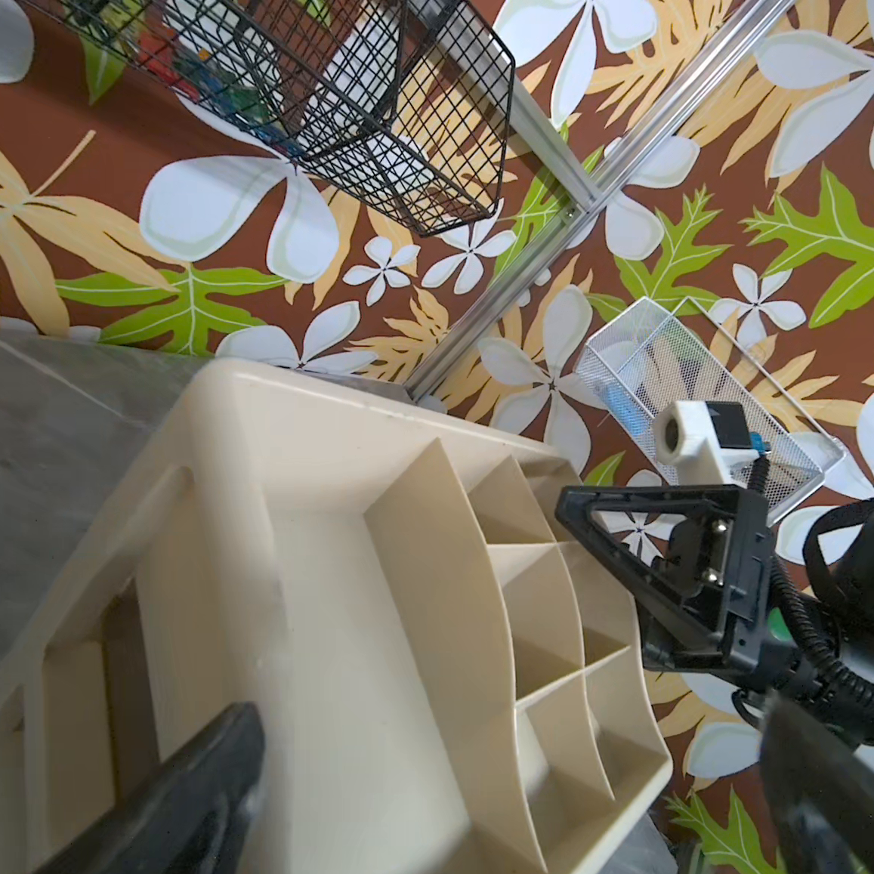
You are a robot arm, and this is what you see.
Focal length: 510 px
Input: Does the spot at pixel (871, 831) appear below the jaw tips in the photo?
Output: Yes.
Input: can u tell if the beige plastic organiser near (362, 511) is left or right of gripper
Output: The beige plastic organiser near (362, 511)? left.
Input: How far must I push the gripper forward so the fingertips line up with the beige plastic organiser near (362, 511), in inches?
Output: About 5.6 in.
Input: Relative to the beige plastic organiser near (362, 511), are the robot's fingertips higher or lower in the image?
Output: The robot's fingertips are lower in the image.
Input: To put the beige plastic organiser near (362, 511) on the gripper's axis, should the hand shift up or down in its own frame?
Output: It's down.
